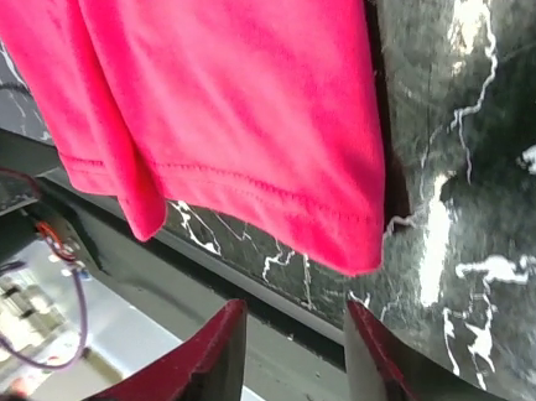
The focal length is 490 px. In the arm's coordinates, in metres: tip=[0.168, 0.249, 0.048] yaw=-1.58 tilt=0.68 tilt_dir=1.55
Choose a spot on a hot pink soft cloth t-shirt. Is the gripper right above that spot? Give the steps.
Hot pink soft cloth t-shirt: at (197, 73)
Going straight down, the gripper lands at: (339, 260)
Gap right in the image ≈ -0.066 m
Gap up in the image ≈ 0.041 m
Image right, in the arm's axes = (cos(yaw), sin(yaw)) = (cos(-1.58), sin(-1.58)) = (-0.009, -1.000)
Image up, in the arm's axes = (-sin(yaw), cos(yaw)) = (1.000, -0.009)
Move = gap right × image right + gap up × image up = -0.066 × (-0.009, -1.000) + 0.041 × (1.000, -0.009) = (0.042, 0.066) m
Goal = tip + move = (0.168, 0.249) + (0.042, 0.066) = (0.210, 0.315) m
Length of the move = √(0.042² + 0.066²) = 0.078 m
Lined up (within 0.02 m)? 0.078 ≥ 0.02, so no
